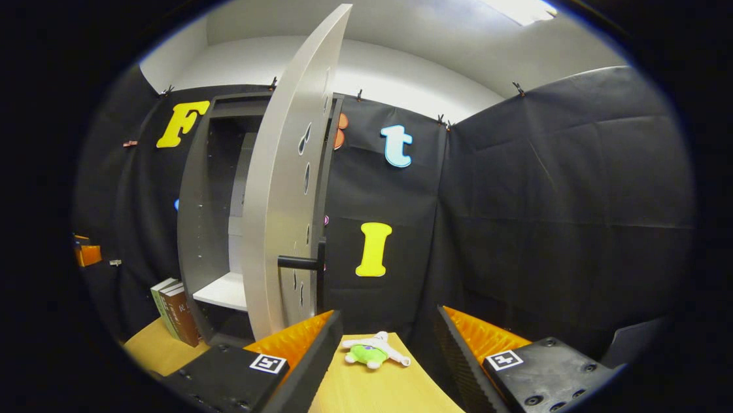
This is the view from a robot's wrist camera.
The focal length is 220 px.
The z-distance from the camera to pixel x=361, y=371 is 510 mm.
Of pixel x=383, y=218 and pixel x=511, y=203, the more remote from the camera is pixel x=383, y=218.
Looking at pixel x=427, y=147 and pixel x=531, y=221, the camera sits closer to pixel x=531, y=221.
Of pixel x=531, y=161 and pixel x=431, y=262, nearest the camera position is pixel x=531, y=161.
